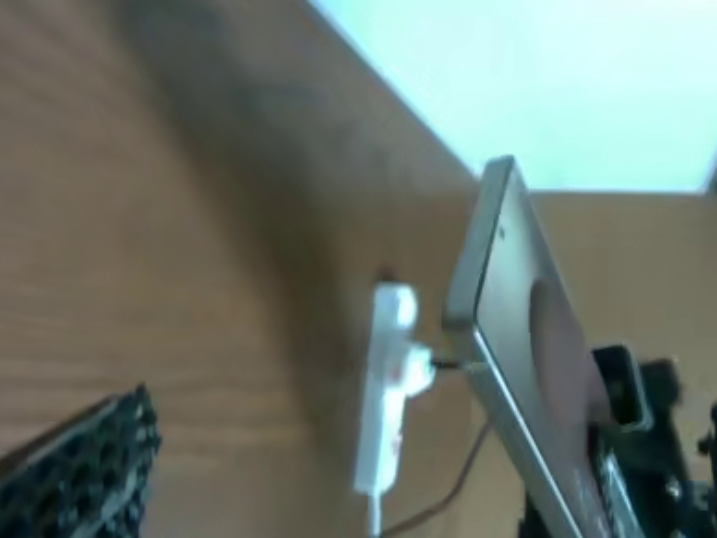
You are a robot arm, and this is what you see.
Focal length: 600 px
**Where's the phone at (514, 305) relative to the claw, left or right?**
Right, I think.

**Along the gripper's forward direction, how far do the fingertips have left to the phone at (514, 305) (centimeters)?**
Estimated 6.1 centimetres.

